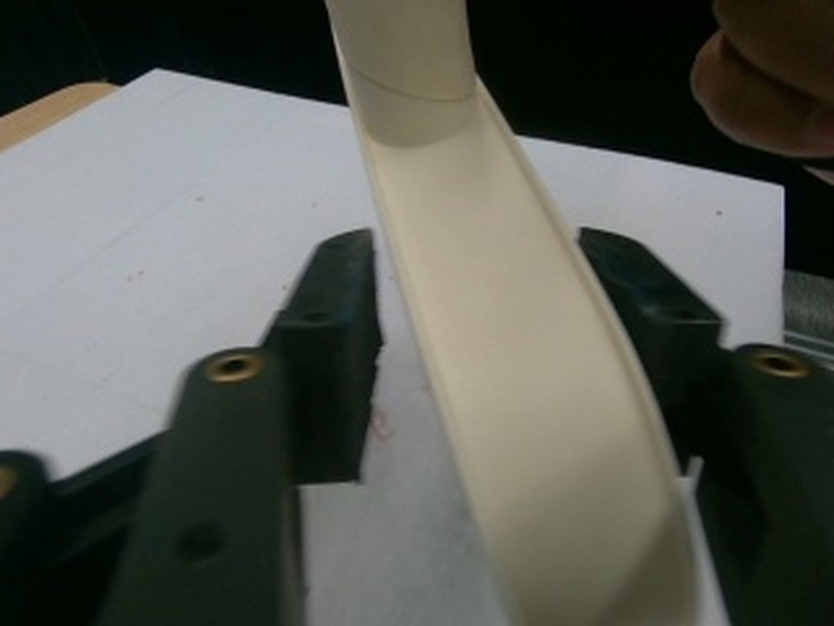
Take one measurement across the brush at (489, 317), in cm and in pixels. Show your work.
Physical size ≈ 3.1 cm
Endpoints: (417, 341), (599, 283)
Size in the image = √((599 − 417)² + (341 − 283)²) = 191 px
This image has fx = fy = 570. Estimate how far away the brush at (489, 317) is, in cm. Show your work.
Depth = focal length × physical size ÷ size in the image = 570 × 3.1 ÷ 191 = 9.3 cm
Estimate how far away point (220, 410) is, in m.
0.069
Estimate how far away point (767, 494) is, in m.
0.064
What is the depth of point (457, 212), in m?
0.107
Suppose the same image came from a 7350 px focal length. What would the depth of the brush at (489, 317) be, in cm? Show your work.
Depth = focal length × physical size ÷ size in the image = 7350 × 3.1 ÷ 191 = 119.3 cm
